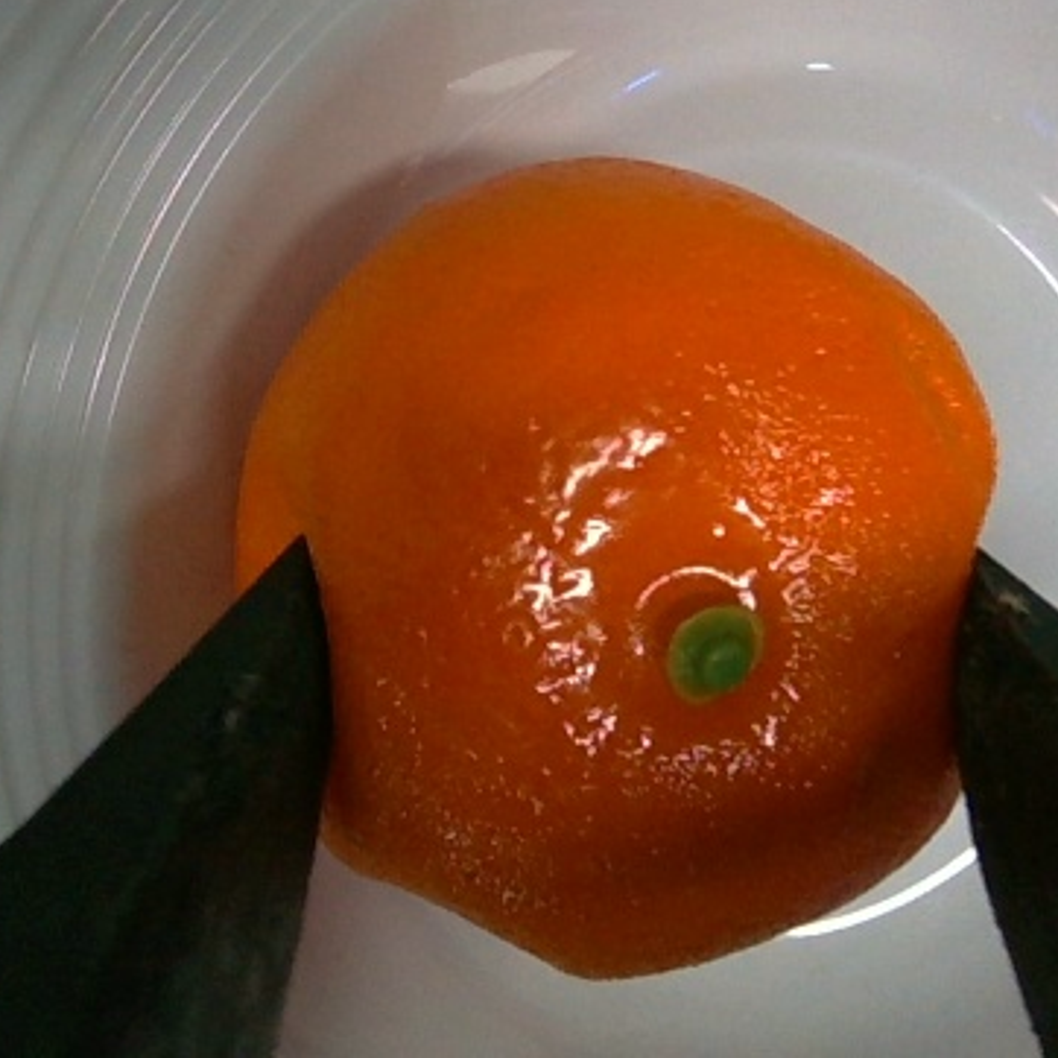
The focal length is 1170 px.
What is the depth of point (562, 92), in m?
0.133
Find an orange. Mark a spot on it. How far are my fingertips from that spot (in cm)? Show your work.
Where the fingertips would meet: pixel (633, 585), depth ≈ 10.2 cm
Orange: pixel (629, 466), depth ≈ 8.5 cm
Forward = object depth − fingertip depth = 8.5 − 10.2 = -1.7 cm
Right of the fingertips ≈ -0.2 cm
Down from the fingertips ≈ -1.2 cm
Distance = √(forward² + right² + down²) = √((-1.7)² + (-0.2)² + (-1.2)²) = 2.1 cm
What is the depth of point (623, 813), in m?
0.085
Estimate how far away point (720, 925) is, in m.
0.090
